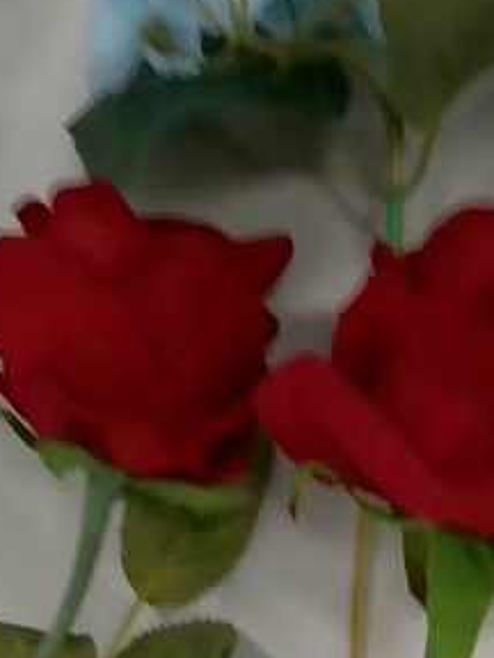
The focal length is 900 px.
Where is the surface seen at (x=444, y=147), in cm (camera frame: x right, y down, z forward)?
(5.2, -4.7, 23.4)

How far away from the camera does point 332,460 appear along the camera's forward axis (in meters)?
0.176

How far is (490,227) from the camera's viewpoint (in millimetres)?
160

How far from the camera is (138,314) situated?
0.198m

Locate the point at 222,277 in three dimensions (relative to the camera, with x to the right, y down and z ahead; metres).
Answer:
(-0.005, -0.011, 0.206)

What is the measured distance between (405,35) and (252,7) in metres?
0.039

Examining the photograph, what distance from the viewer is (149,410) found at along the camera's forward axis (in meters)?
0.202

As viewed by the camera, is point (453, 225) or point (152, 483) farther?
point (152, 483)

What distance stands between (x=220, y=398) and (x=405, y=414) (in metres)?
0.060

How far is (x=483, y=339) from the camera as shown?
6.14 inches

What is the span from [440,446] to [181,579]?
4.56 inches

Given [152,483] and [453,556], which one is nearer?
[453,556]

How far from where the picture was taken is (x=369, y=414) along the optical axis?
160 millimetres

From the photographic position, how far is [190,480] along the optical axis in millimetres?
213

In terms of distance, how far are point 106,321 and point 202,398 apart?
0.028 m

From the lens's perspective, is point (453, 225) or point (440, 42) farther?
point (440, 42)

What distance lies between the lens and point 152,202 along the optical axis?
283mm

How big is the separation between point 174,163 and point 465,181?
0.094m

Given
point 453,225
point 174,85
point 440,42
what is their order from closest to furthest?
1. point 453,225
2. point 440,42
3. point 174,85

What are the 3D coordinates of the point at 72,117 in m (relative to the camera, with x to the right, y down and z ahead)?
(-0.057, -0.069, 0.306)

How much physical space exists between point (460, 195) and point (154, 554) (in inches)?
5.05

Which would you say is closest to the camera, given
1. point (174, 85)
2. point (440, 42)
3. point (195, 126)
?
point (440, 42)

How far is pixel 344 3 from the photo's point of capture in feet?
0.688
